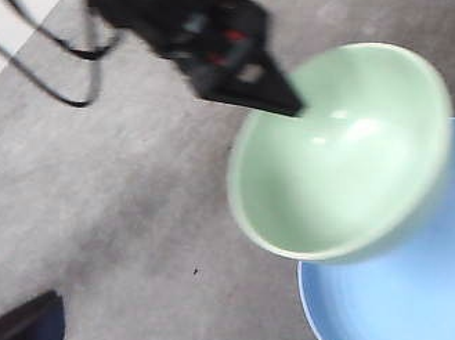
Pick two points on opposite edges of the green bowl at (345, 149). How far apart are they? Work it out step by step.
Physical span ≈ 14.7 cm
Edge pixels: (254, 241), (430, 65)
Span in pixels = √((430 − 254)² + (241 − 65)²) = 249 px
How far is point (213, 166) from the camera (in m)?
0.56
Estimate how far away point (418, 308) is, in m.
0.40
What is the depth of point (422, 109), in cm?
37.3
